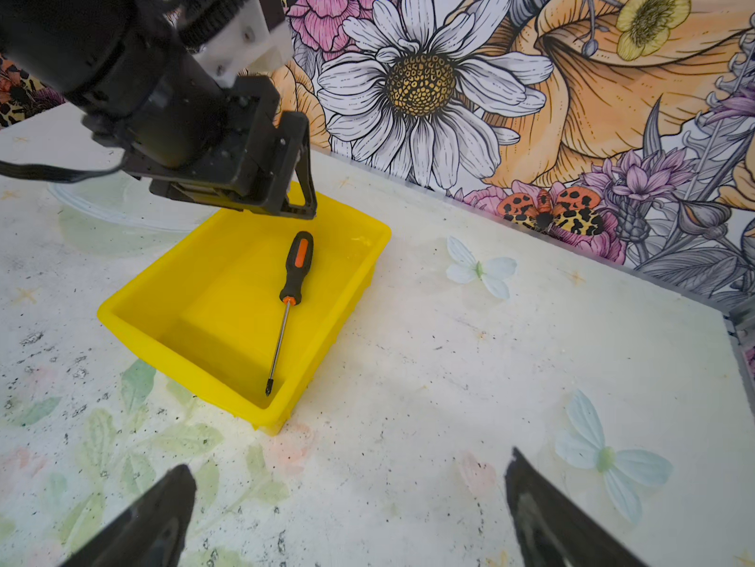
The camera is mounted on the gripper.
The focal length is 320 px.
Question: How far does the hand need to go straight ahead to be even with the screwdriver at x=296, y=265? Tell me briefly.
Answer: About 11 in along the axis.

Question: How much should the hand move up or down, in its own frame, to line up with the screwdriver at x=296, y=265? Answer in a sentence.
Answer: It's 2 in down in the gripper's frame.

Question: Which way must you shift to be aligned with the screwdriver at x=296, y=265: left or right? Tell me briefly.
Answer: Going by the photo, left.

